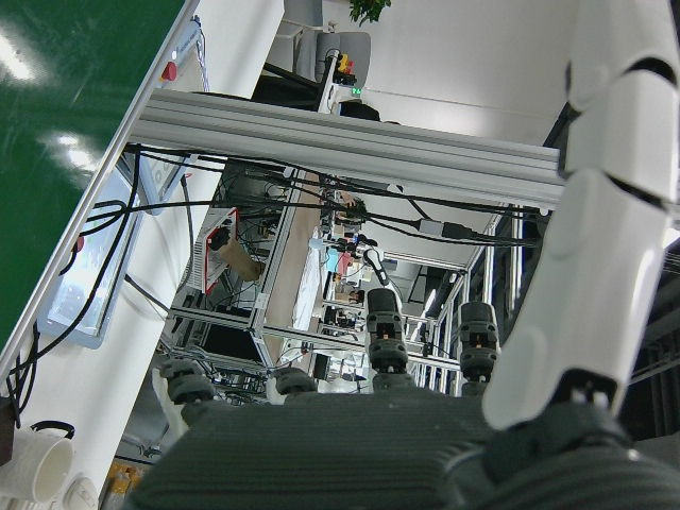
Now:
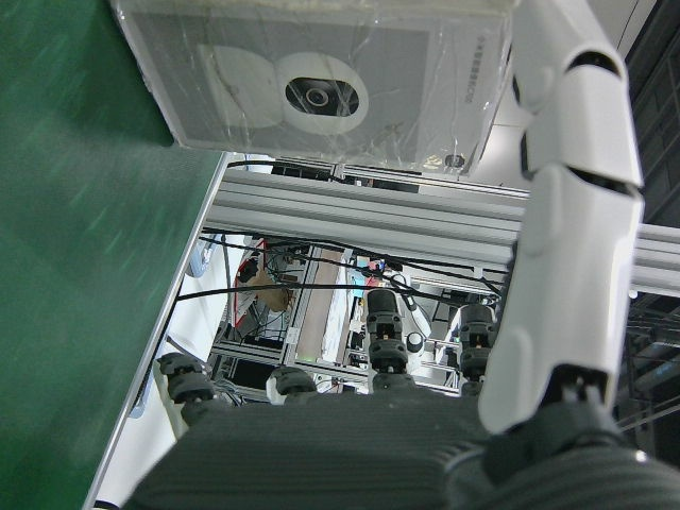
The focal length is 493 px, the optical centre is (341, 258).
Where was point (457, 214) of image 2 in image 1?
[389, 137]
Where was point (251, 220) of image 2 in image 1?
[195, 137]
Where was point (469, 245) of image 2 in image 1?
[397, 165]
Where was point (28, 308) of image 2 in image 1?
out of view
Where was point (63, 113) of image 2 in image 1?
out of view
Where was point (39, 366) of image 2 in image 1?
out of view
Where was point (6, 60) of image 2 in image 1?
out of view
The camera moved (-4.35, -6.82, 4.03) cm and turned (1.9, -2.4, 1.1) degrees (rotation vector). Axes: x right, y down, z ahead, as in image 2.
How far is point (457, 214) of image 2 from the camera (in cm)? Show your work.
Match in image 1: (389, 137)
Lens distortion: small
With the camera's turn undone = (389, 137) rotated by (-1.9, 2.4, -1.1) degrees = (407, 153)
Parallax in y = 153 - 214 = -61 px
Pixels from centre = 153 - 258 = -105 px
Depth = (focal length · move down - pixels from centre · move ahead) / parallax = (493 · (-6.82) - (-105) · 4.03) / (-61) = (-3362.26 - (-423.15)) / (-61) = -2939.11 / (-61) = 48.2 cm
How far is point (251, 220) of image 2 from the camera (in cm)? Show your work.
Match in image 1: (195, 137)
Lens distortion: small
With the camera's turn undone = (195, 137) rotated by (-1.9, 2.4, -1.1) degrees = (216, 158)
Parallax in y = 158 - 220 = -62 px
Pixels from centre = 158 - 258 = -100 px
Depth = (focal length · move down - pixels from centre · move ahead) / parallax = (493 · (-6.82) - (-100) · 4.03) / (-62) = (-3362.26 - (-403)) / (-62) = -2959.26 / (-62) = 47.7 cm
